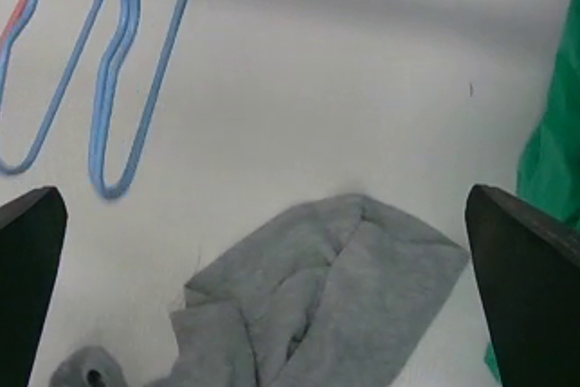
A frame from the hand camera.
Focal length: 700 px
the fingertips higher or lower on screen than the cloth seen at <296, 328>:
higher
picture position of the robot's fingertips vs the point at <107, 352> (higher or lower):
higher
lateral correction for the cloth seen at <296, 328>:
right
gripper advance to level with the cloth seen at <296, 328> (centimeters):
12
